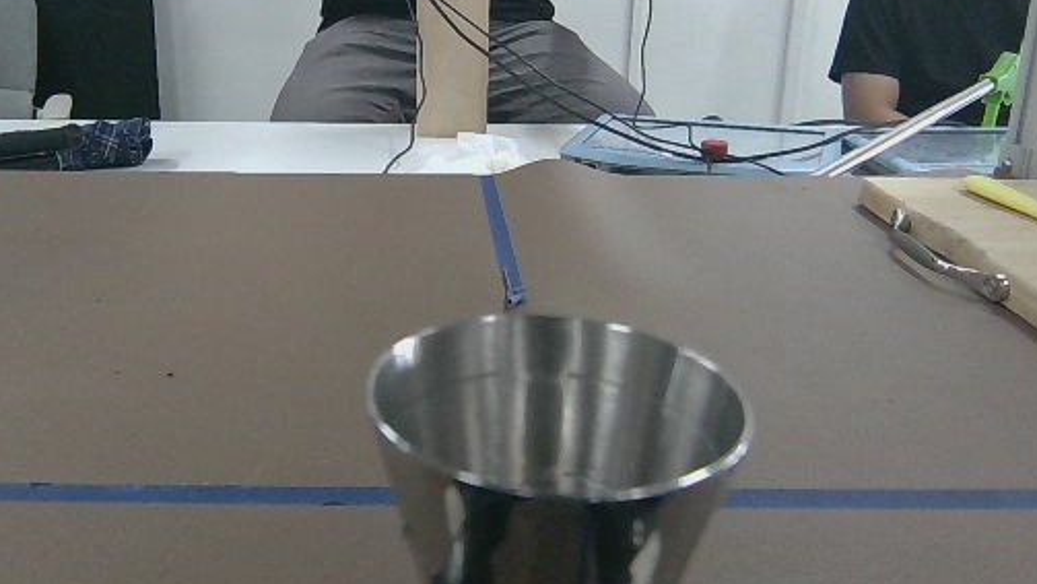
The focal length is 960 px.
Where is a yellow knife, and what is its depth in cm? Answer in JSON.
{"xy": [984, 186], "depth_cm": 57.1}
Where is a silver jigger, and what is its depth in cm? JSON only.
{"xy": [561, 450], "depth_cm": 15.3}
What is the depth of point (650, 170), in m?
1.050
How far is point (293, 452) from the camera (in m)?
0.329
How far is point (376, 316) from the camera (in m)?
0.444
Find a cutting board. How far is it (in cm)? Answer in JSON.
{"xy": [965, 228], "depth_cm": 51.4}
